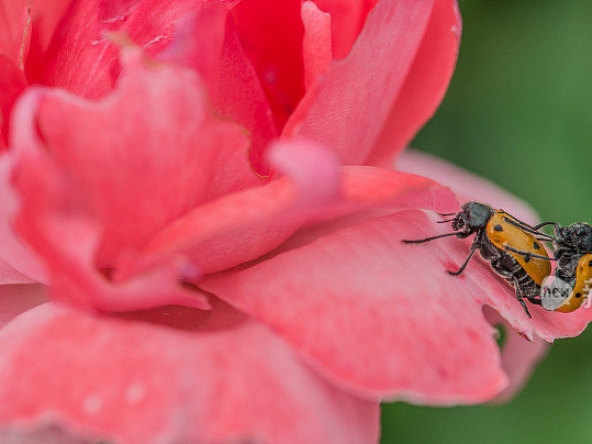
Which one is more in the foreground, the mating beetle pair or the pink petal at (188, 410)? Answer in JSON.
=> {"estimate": "pink petal"}
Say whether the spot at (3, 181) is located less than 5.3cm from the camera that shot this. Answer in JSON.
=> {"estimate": false}
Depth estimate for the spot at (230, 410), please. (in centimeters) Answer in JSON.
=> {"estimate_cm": 12.5}
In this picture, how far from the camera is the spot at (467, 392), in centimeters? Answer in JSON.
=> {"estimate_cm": 13.2}
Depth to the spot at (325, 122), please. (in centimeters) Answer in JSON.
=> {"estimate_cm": 14.2}
